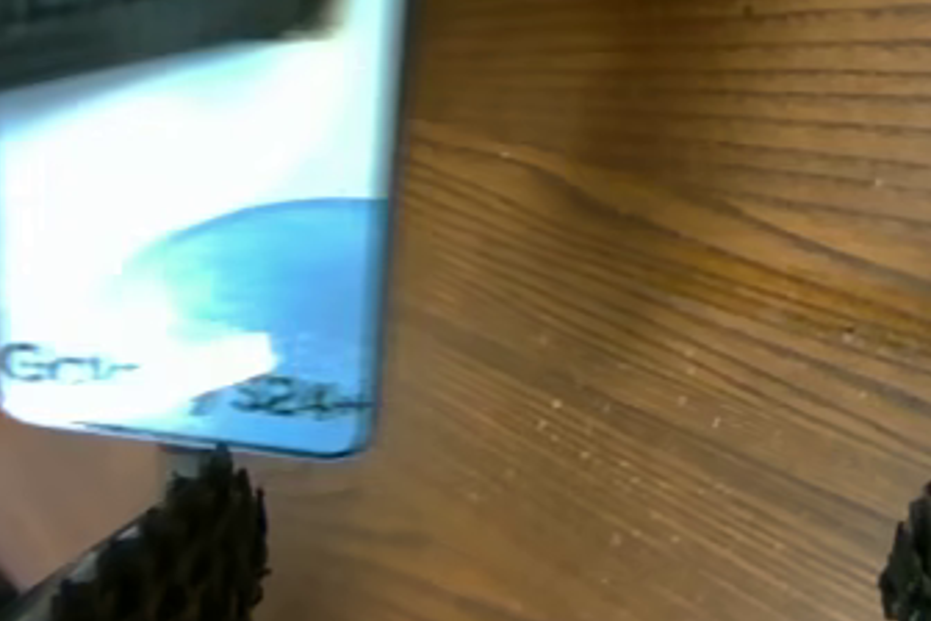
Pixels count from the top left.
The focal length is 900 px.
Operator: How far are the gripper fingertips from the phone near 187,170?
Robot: About 10.8 cm straight-line.
